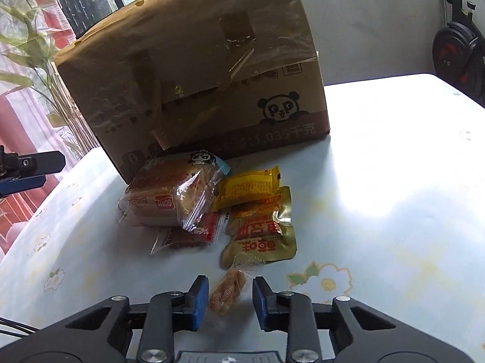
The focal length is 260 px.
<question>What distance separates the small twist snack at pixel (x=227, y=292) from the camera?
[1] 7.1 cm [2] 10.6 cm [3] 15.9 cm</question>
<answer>[3] 15.9 cm</answer>
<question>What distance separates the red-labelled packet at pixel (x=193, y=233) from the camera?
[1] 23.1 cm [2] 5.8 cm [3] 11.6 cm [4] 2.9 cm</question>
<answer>[1] 23.1 cm</answer>
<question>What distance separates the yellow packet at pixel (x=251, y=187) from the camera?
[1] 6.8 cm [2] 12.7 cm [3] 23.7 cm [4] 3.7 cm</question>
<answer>[3] 23.7 cm</answer>
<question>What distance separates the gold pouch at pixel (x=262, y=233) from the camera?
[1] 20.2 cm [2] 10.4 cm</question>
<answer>[1] 20.2 cm</answer>
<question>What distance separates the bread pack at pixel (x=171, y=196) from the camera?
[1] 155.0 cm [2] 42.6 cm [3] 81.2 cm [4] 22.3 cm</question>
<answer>[4] 22.3 cm</answer>
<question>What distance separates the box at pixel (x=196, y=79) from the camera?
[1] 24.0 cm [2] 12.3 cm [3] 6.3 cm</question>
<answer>[1] 24.0 cm</answer>
